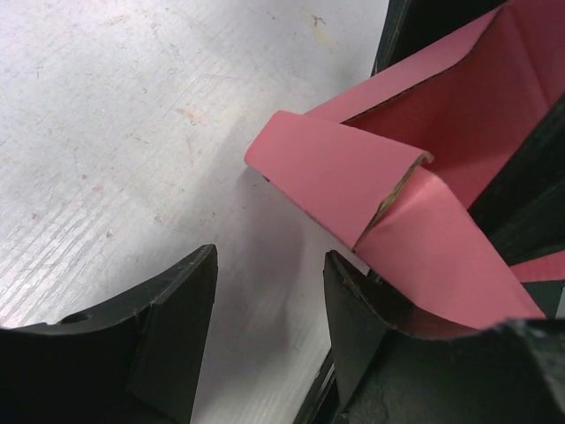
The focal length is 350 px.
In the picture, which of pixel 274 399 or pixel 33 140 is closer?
pixel 33 140

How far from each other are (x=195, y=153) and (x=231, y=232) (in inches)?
1.62

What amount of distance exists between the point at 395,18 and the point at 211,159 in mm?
96

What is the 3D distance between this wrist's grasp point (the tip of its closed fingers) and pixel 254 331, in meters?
0.039

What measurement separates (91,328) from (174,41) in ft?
0.491

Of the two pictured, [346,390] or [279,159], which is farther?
[279,159]

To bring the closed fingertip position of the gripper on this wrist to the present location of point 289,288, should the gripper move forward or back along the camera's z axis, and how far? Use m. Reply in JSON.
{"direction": "forward", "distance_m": 0.022}

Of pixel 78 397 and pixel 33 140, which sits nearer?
pixel 78 397

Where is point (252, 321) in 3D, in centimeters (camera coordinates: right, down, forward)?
(-1.3, 4.9, 16.2)

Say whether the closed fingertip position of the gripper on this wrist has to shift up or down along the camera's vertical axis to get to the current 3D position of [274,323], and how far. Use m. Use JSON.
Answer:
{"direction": "down", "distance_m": 0.034}

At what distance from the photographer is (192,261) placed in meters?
0.123

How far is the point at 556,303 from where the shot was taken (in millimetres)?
253

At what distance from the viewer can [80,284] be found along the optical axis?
0.137m

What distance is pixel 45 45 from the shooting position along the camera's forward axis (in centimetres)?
14.5

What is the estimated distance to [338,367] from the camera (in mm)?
110

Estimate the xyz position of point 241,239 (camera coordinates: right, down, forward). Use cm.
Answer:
(-1.9, 1.1, 16.6)

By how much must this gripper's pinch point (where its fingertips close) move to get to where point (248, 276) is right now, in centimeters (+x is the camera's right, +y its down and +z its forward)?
(-1.0, 1.2, 1.5)

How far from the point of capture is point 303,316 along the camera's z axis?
172 mm

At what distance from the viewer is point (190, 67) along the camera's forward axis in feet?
0.553

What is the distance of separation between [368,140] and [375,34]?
0.557 ft

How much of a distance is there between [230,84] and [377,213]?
127 millimetres

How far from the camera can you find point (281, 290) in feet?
0.558

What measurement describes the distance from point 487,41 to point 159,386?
12.6cm

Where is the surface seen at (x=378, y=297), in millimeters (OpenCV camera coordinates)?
(26, 21, 91)

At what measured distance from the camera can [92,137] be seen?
0.481 feet

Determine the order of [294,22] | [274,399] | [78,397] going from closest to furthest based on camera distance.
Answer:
[78,397] → [274,399] → [294,22]

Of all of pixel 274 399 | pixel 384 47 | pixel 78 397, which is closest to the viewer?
pixel 78 397
